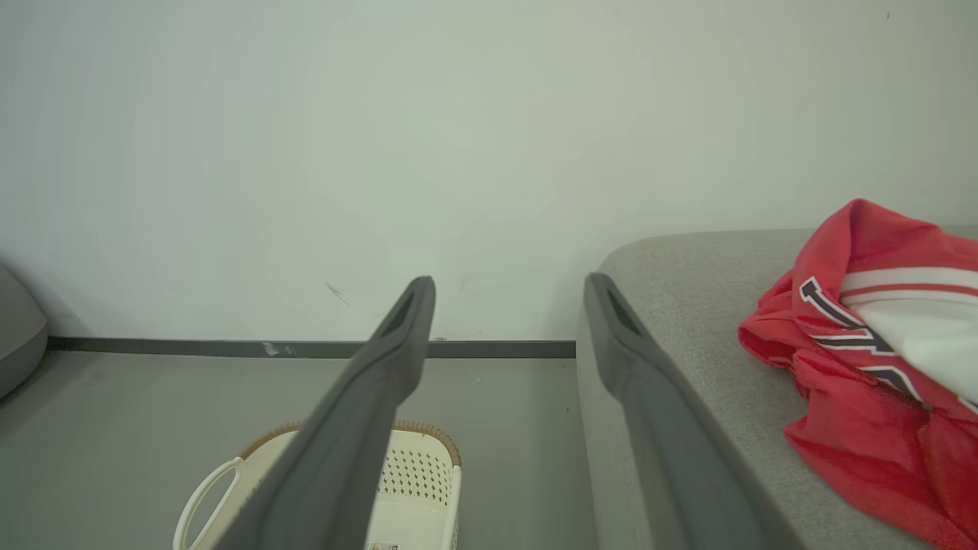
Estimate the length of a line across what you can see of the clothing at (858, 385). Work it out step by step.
Actual span ≈ 16.0 cm
Edges: (858, 199), (858, 508)
Apparent span = 508 - 199 = 309 px
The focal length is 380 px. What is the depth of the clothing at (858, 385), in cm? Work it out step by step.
Distance from the camera = focal length · actual span / apparent span = 380 · 16.0 / 309 = 19.7 cm
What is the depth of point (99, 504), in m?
0.571
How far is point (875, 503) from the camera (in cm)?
17.7
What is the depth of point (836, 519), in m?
0.186
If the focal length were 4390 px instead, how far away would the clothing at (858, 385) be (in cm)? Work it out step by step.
Distance from the camera = focal length · actual span / apparent span = 4390 · 16.0 / 309 = 227.3 cm
